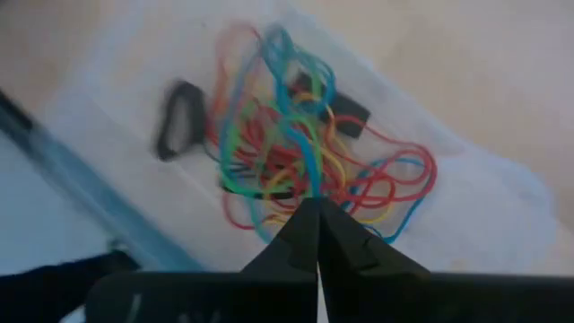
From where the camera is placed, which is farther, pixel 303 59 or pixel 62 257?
pixel 62 257

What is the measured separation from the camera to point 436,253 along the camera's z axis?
19.8 cm

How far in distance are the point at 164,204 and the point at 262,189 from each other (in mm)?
82

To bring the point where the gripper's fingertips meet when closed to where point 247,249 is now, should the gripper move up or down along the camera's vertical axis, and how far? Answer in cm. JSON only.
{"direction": "down", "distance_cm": 4.9}

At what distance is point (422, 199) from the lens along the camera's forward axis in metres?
0.20

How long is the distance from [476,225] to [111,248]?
10.66 inches

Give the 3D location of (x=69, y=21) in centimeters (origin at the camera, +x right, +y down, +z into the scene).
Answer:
(-16.8, -10.7, 22.3)

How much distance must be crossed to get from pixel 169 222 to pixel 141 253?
0.104 feet

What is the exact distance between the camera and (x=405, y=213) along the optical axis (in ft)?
0.65

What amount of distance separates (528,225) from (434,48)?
5.11 inches

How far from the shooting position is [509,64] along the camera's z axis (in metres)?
0.18

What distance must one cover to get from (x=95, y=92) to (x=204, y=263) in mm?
159

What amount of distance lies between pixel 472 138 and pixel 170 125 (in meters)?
0.20

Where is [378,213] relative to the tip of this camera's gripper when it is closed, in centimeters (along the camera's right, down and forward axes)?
(5.3, 1.8, 9.2)

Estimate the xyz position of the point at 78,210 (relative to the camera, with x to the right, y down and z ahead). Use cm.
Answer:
(-16.8, 4.0, 23.3)

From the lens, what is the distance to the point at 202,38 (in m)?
0.21

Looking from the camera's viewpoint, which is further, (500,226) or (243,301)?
(500,226)

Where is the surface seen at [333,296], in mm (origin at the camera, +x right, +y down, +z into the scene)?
(13, 37, 79)

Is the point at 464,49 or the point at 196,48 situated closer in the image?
the point at 464,49

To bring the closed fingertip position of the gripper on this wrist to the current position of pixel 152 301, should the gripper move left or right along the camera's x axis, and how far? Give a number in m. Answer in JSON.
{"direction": "left", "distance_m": 0.026}

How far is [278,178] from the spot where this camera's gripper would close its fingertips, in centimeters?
9.5

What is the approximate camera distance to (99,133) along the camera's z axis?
0.753 ft

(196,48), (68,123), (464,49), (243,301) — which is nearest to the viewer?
(243,301)

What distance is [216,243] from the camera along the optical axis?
224 millimetres

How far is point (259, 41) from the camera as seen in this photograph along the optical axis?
0.20m

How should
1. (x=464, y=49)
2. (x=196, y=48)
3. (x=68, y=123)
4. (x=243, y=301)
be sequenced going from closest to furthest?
(x=243, y=301) → (x=464, y=49) → (x=196, y=48) → (x=68, y=123)

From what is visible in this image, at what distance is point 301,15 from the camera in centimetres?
19.6
